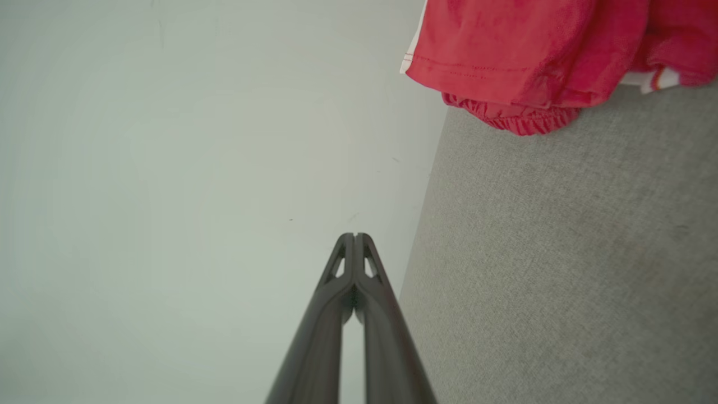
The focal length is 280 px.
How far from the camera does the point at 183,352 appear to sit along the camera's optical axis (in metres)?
0.536

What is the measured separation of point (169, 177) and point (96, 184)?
12.6 centimetres

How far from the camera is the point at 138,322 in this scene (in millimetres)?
512

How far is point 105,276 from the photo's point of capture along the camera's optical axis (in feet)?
1.578

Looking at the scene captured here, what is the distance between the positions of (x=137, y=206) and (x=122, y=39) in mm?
245

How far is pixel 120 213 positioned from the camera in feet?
1.457

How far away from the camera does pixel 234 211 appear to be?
1.485 ft

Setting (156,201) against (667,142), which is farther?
(156,201)

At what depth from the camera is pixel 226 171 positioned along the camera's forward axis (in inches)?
16.91

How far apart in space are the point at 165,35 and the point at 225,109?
0.120 meters

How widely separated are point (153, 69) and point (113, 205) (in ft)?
0.759

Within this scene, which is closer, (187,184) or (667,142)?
(667,142)

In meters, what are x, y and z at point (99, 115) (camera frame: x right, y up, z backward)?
(-0.382, 0.126, -0.395)

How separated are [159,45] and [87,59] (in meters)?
0.112

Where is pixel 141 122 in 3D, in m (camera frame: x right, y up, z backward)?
(-0.319, 0.115, -0.399)

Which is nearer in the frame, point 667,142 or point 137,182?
point 667,142

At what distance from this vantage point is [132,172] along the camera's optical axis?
1.387ft

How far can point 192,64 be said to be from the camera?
1.232 feet

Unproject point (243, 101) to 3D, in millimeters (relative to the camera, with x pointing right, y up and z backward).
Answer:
(-166, 143, -399)

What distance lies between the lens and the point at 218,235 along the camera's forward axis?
18.13 inches

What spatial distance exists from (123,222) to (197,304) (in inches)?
7.44
